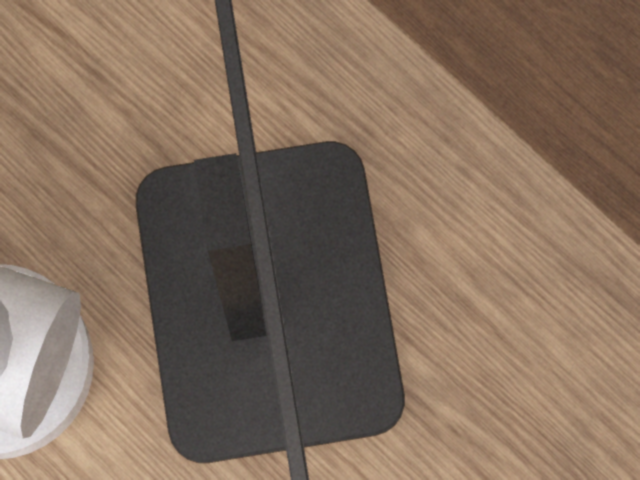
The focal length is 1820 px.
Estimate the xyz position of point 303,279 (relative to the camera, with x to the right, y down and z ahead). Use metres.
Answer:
(-0.012, 0.028, 1.310)

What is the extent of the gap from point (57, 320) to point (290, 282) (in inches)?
7.94

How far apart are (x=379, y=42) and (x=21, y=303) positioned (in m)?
0.362

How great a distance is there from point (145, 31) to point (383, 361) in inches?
12.18

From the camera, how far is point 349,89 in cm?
135.6

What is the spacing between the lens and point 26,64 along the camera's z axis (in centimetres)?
136.2

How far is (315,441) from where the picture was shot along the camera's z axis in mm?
1281

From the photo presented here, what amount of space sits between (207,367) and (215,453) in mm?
62

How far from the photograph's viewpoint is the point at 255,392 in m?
1.290

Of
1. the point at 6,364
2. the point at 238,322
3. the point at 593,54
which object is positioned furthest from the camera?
the point at 593,54

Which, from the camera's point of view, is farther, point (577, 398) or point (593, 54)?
point (593, 54)

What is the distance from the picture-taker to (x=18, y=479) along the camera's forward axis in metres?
1.285

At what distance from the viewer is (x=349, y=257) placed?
1314mm

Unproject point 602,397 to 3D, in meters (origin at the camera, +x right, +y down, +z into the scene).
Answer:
(0.202, 0.112, 1.298)

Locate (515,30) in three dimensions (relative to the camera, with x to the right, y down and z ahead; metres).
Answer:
(0.224, -0.240, 2.086)

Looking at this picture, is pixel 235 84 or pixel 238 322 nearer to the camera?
pixel 235 84

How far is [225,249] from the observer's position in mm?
1041

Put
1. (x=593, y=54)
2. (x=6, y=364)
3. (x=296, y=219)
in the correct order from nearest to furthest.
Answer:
1. (x=6, y=364)
2. (x=296, y=219)
3. (x=593, y=54)

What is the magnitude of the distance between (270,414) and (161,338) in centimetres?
9.6

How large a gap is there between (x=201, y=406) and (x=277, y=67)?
26.3cm

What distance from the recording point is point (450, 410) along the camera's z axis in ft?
4.252

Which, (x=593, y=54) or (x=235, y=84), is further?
(x=593, y=54)

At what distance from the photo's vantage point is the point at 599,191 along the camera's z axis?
80.25 inches
